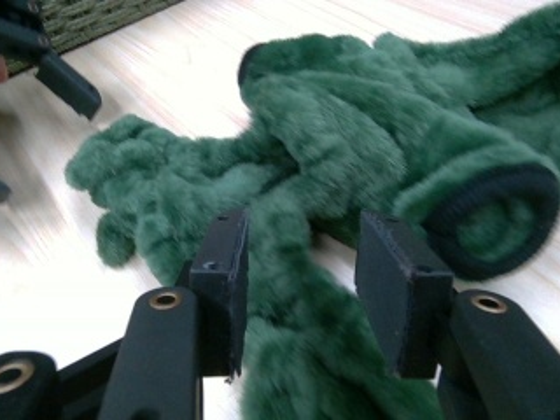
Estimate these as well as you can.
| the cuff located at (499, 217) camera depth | 0.147 meters. |
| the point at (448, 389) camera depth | 0.069 meters. |
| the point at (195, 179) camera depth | 0.165 meters. |
